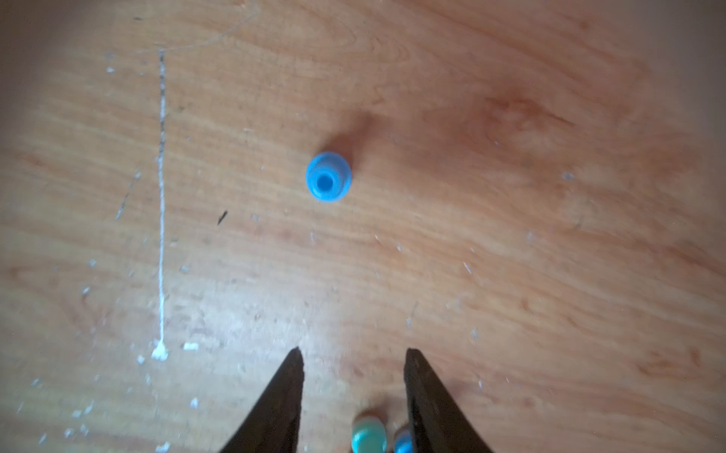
camera depth of point column 243, row 122 (cm) = 14.9
point column 208, row 139 distance to camera (cm) = 15.0
point column 388, row 20 distance from lens (cm) = 14.4
